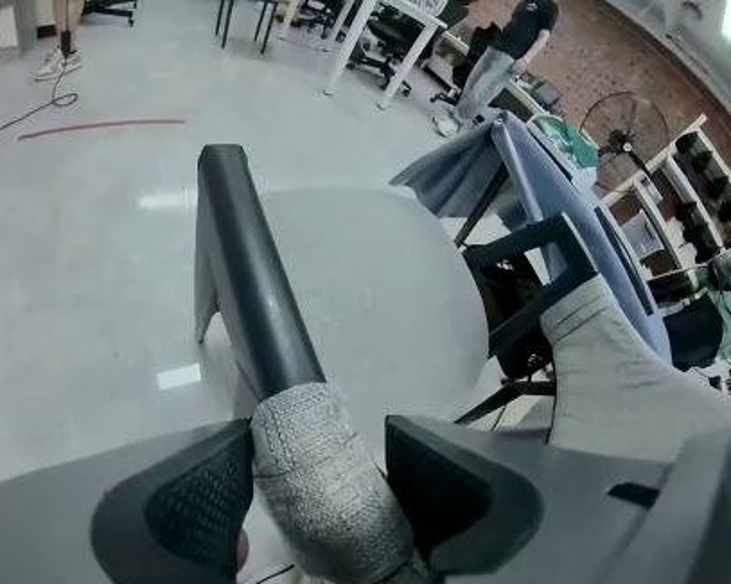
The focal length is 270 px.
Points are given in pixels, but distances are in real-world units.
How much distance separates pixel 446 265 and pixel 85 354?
0.826 meters

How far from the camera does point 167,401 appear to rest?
50.7 centimetres

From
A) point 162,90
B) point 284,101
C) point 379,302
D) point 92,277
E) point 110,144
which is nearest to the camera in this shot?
point 379,302

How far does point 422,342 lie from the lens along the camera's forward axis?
36.5 cm

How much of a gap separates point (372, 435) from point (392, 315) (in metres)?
0.148

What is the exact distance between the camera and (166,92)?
903 mm

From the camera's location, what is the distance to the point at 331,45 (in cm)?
218.1

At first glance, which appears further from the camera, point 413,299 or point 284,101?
point 284,101

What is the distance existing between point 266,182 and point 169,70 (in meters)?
1.040

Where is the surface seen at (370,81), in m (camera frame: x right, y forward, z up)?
(0.113, 2.135, 1.933)

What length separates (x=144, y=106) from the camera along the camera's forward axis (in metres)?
0.803

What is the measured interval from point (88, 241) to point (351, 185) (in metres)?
1.045

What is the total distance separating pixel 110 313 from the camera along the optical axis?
49.9 cm

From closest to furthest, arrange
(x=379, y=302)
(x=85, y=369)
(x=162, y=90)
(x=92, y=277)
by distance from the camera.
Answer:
(x=379, y=302) → (x=85, y=369) → (x=92, y=277) → (x=162, y=90)

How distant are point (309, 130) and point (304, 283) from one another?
4.260ft

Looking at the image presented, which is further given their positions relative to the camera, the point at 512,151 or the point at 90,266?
the point at 90,266

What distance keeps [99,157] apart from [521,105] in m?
4.297

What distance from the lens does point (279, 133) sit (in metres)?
1.134

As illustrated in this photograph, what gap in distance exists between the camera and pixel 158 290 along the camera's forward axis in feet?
1.945

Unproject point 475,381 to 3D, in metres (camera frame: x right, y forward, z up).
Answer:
(0.173, 0.408, -0.139)

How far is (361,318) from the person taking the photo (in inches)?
12.68

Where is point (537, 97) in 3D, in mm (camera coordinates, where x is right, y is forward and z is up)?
(2151, 2634, 2268)

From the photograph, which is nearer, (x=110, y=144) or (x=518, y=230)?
(x=518, y=230)
